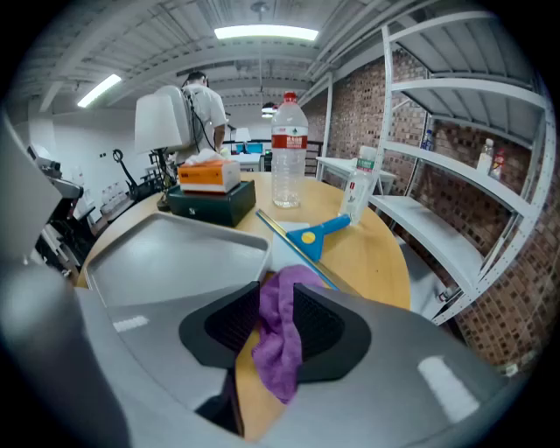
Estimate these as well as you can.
Operator: Give the 3D distance separating the surface at (x=325, y=213) and the bare brick wall near (x=354, y=119). (in meters) Answer in JSON.
Robot: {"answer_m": 2.368}
Operator: Guess how far the bare brick wall near (x=354, y=119) is from the lens. (in meters) Answer in JSON.
Robot: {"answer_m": 1.690}
Operator: How far does the surface at (x=325, y=213) lie from the point of view of this shot? (in meters) Answer in JSON.
Robot: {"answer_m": 0.384}
Operator: I need the actual distance from the surface at (x=299, y=139) to the surface at (x=374, y=248), not the on-screen one. (in meters) Answer in JSON.
Robot: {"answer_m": 0.318}
Operator: Do you think the surface at (x=242, y=273) or the surface at (x=299, y=139) is closer to the camera? Answer in JSON.
Robot: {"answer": "surface at (x=242, y=273)"}
Operator: Along the viewing direction, how far away is the surface at (x=374, y=243)? (in meters) Answer in JSON.
Robot: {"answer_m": 0.269}
Operator: Between the surface at (x=374, y=248) and the surface at (x=203, y=184), which is nearer the lens? Answer in JSON.
Robot: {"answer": "surface at (x=374, y=248)"}
